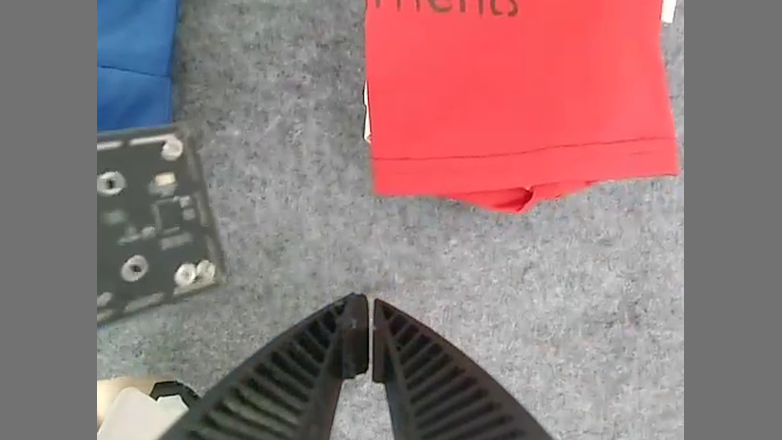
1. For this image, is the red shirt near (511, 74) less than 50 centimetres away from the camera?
yes
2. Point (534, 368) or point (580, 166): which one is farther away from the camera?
point (534, 368)
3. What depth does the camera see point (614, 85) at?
roughly 23.4 centimetres
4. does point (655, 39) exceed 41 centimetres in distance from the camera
no
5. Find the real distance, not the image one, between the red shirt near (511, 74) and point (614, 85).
roughly 4.7 centimetres
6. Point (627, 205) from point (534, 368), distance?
roughly 10.9 centimetres
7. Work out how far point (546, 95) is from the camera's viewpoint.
roughly 23.3 centimetres
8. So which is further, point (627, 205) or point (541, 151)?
point (627, 205)
